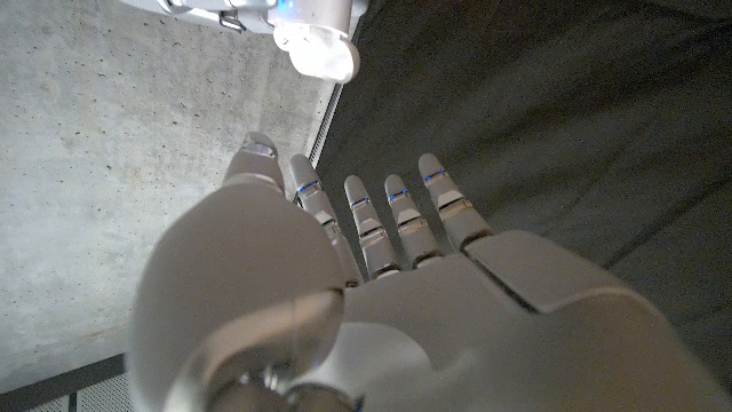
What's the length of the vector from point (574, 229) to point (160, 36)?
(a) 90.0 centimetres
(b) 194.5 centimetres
(a) 90.0 centimetres
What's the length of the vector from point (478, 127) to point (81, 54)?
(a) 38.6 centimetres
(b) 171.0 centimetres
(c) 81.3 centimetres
(c) 81.3 centimetres
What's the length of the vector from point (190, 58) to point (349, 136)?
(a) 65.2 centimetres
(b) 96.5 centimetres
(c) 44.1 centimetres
(c) 44.1 centimetres
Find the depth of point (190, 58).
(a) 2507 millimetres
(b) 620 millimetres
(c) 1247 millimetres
(b) 620 millimetres
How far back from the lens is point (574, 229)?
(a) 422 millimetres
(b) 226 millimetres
(a) 422 millimetres
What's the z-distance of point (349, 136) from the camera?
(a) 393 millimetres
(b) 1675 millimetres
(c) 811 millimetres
(c) 811 millimetres
